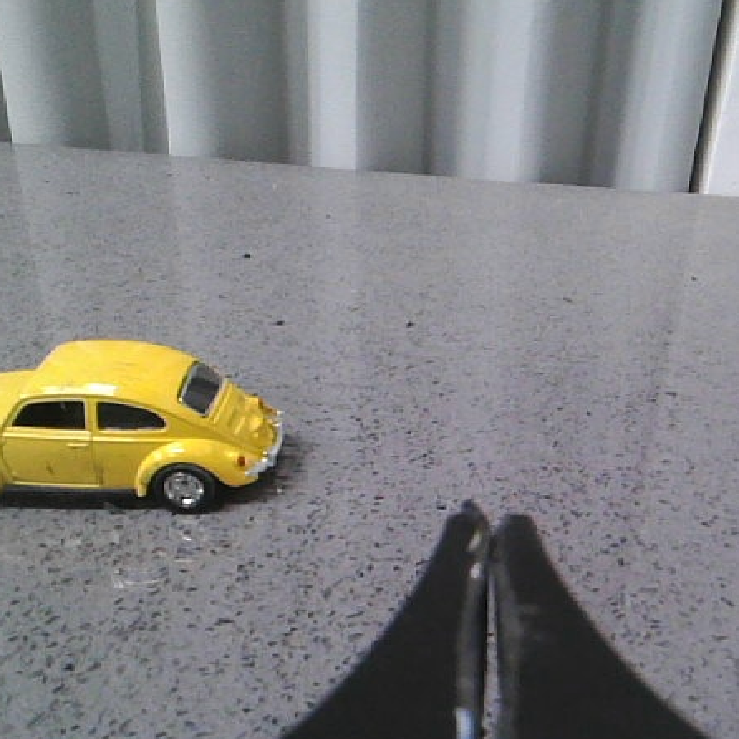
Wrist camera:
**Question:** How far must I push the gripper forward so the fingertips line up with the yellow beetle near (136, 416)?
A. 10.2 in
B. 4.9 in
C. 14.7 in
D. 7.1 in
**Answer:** B

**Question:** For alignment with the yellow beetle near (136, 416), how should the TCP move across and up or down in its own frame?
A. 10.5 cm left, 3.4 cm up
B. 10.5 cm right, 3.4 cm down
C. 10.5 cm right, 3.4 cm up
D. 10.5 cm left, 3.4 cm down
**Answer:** D

